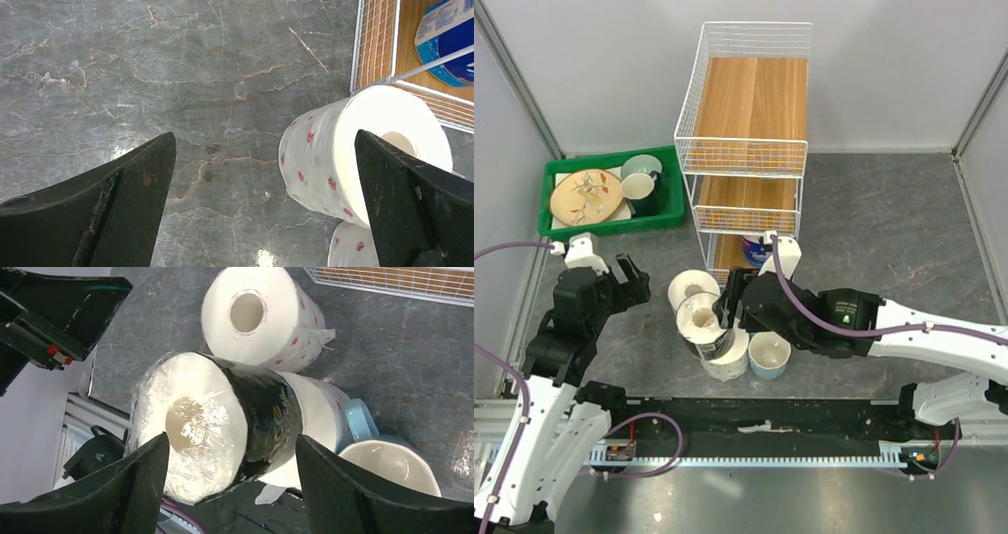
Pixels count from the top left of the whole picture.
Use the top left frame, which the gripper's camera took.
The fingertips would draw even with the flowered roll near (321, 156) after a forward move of 4.0 centimetres.
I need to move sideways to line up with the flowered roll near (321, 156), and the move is 4.2 centimetres right.
